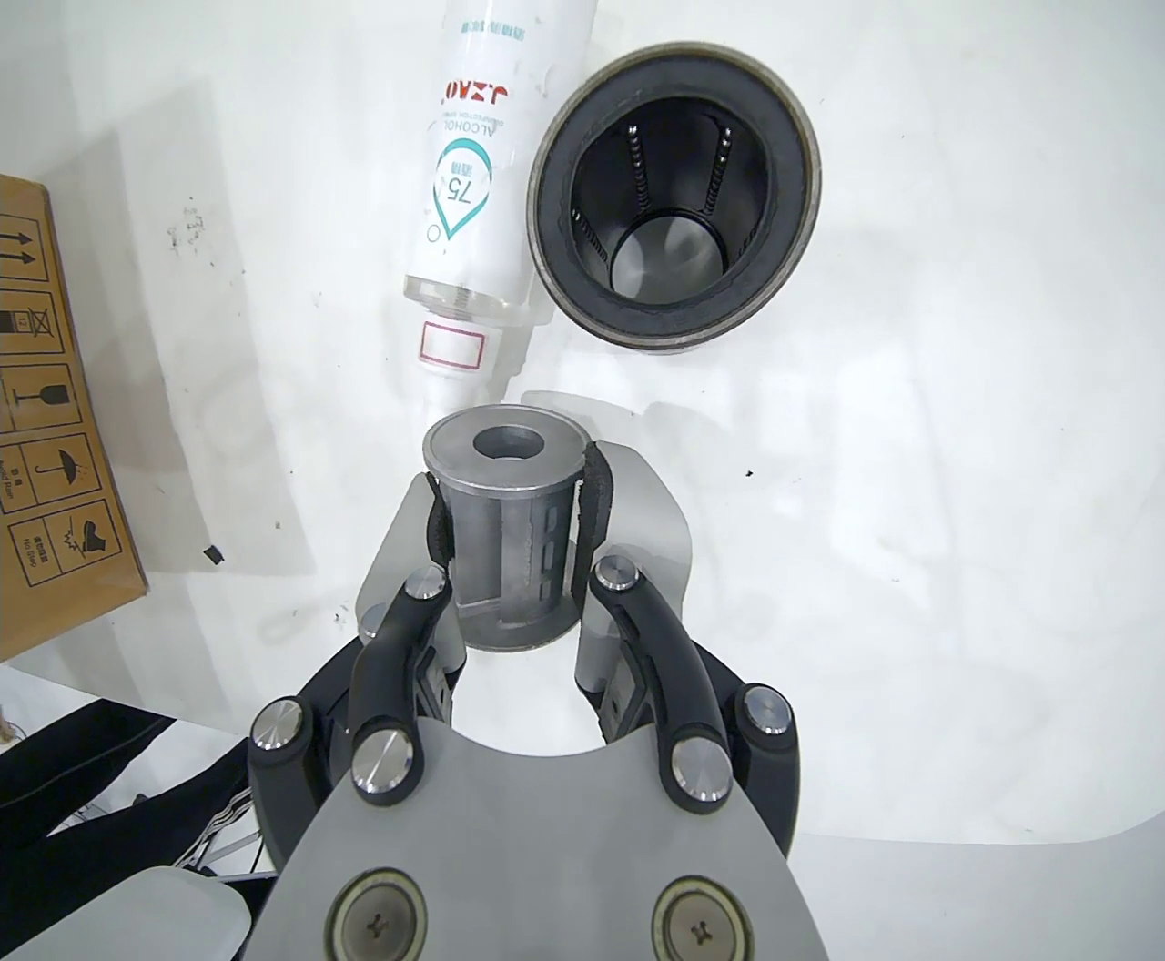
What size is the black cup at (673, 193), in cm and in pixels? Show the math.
Actual span ≈ 5.0 cm
Opposite edges: (601, 338), (743, 55)
Span in pixels = sqrt((743 - 601)^2 + (338 - 55)^2) = 317 px
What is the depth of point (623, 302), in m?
0.080
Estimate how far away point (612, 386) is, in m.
0.151
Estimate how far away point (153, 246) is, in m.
0.191
